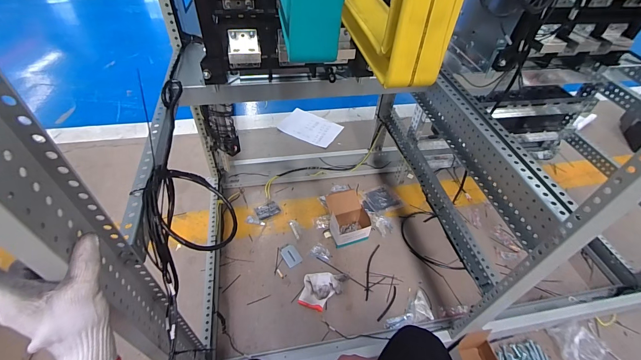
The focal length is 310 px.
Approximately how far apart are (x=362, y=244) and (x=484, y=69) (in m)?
0.688

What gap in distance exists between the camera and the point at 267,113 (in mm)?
1660

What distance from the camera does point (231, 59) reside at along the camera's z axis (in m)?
0.585

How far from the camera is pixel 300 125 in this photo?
1.603 metres

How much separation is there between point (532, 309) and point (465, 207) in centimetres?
42.9

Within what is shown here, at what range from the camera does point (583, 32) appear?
0.736m

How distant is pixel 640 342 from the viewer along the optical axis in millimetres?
1031

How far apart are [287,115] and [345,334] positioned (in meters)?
1.116

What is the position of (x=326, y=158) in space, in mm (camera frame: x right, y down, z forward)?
(25, -95, 1374)

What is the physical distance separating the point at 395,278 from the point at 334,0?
0.930 meters

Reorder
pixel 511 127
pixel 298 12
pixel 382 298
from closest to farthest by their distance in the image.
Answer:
pixel 298 12 < pixel 382 298 < pixel 511 127

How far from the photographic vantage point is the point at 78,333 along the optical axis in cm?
29.2

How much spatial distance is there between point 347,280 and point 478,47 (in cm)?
80.0

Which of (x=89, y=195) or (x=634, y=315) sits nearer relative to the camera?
(x=89, y=195)

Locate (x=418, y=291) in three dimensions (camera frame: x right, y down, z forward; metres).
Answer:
(0.327, 0.375, 1.028)

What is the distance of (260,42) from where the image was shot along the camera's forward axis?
2.021ft

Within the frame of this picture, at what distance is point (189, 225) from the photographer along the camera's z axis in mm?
1144

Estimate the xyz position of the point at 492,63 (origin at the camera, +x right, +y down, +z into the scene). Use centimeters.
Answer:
(44.5, -30.4, 79.6)

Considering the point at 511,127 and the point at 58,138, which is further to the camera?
the point at 58,138

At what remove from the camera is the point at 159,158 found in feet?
1.704

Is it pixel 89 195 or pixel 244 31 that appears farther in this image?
pixel 244 31

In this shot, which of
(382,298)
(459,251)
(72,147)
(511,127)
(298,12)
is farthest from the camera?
(72,147)

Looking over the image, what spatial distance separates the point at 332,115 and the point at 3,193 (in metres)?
1.563
